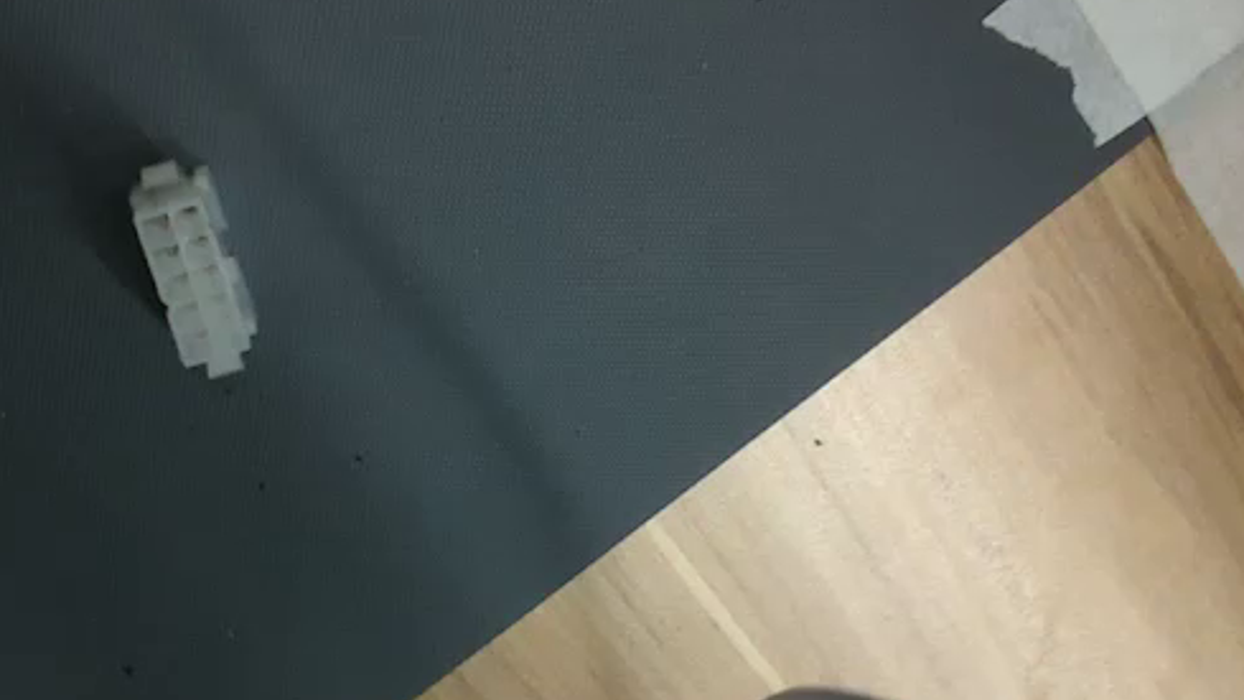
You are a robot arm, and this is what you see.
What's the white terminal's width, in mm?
~11 mm.

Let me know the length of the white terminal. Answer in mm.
~31 mm.

